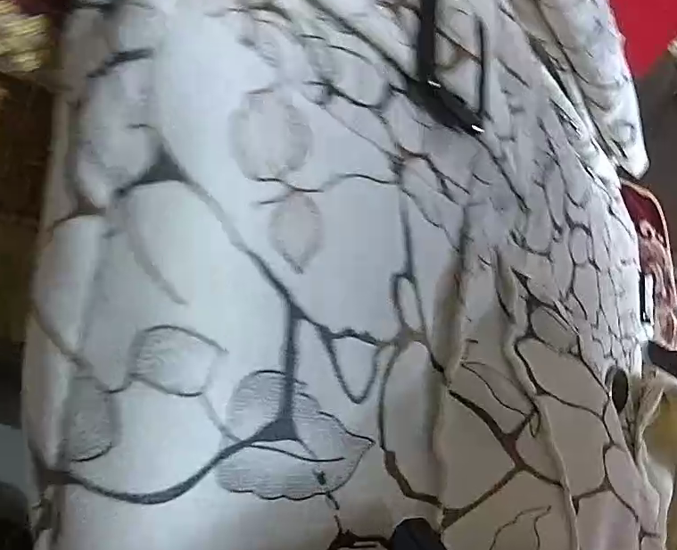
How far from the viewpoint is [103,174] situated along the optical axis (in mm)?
73

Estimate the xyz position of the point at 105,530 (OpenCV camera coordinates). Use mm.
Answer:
(-32, 36, 66)

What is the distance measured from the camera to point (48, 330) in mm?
69

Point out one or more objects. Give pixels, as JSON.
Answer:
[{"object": "white leaf-print garment", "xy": [301, 302]}]

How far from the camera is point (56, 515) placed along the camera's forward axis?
0.215 ft

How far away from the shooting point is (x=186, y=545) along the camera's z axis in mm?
72

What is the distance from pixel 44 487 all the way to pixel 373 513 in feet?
0.205

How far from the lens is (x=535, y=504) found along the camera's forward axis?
0.397ft

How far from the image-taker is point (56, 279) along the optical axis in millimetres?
69

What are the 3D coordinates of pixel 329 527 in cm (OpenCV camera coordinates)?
(0.0, 4.5, 9.1)

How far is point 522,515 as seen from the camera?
0.119 meters

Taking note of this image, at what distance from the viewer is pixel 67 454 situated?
6.7cm

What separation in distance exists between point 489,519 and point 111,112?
0.378ft
